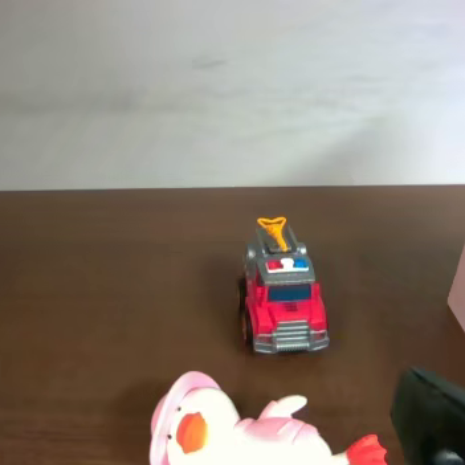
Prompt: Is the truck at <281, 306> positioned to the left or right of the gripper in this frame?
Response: right

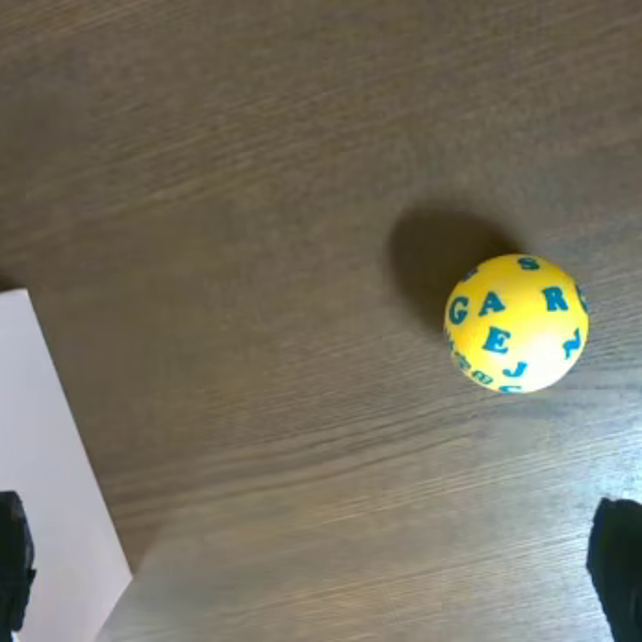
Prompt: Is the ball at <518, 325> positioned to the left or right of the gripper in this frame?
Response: right

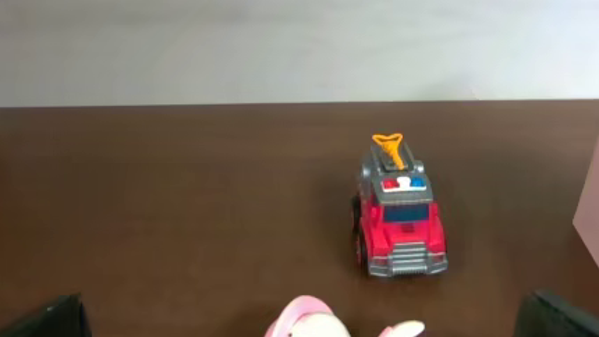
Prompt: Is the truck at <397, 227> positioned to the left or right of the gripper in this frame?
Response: right

